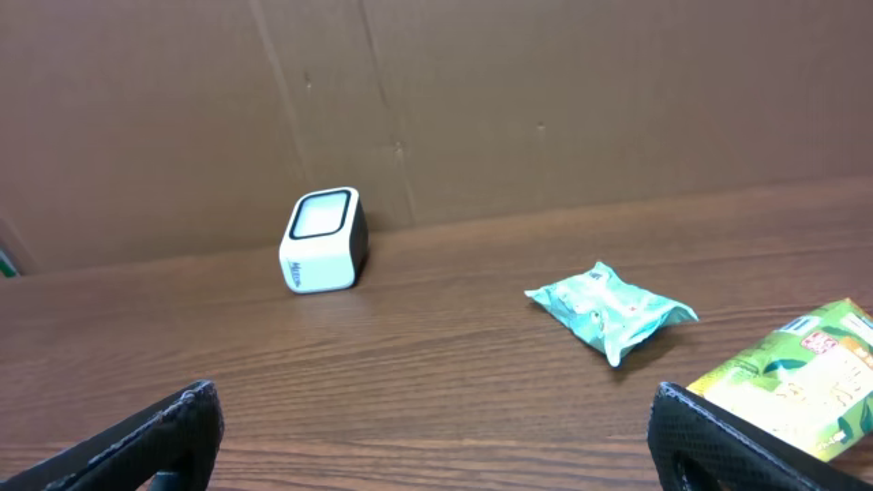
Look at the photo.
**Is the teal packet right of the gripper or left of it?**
right

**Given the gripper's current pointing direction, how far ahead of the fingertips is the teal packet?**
0.22 meters

